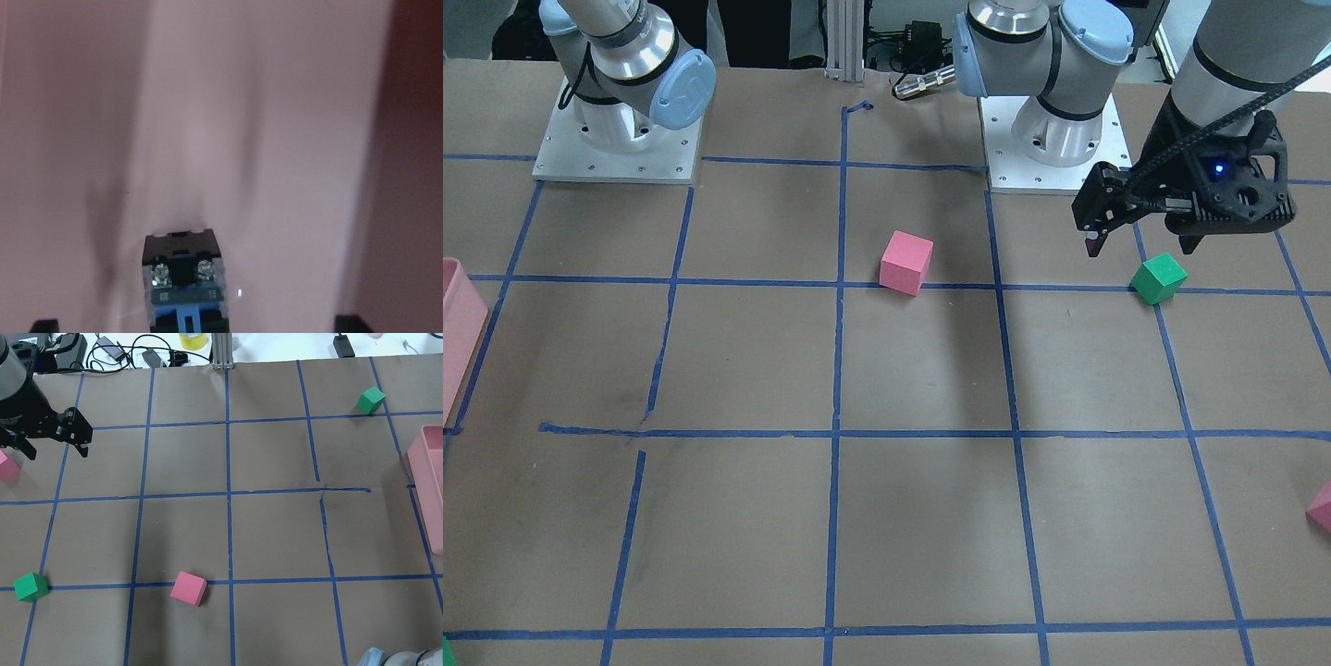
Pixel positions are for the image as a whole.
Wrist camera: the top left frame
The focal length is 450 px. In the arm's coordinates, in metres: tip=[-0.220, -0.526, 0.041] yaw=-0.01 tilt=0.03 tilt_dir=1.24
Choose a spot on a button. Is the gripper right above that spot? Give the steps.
Button: at (183, 305)
Where the gripper would land: (193, 325)
Gap right in the image ≈ -0.004 m
Gap up in the image ≈ 0.008 m
Image right, in the arm's axes = (cos(yaw), sin(yaw)) = (cos(-0.01), sin(-0.01)) = (1.000, -0.010)
Image up, in the arm's axes = (-sin(yaw), cos(yaw)) = (0.010, 1.000)
Move = gap right × image right + gap up × image up = -0.004 × (1.000, -0.010) + 0.008 × (0.010, 1.000) = (-0.004, 0.008) m
New position = tip + move = (-0.220, -0.526) + (-0.004, 0.008) = (-0.224, -0.518) m
Distance to move = √((-0.004)² + 0.008²) = 0.009 m
Lined up (within 0.02 m)? 0.009 < 0.02, so yes
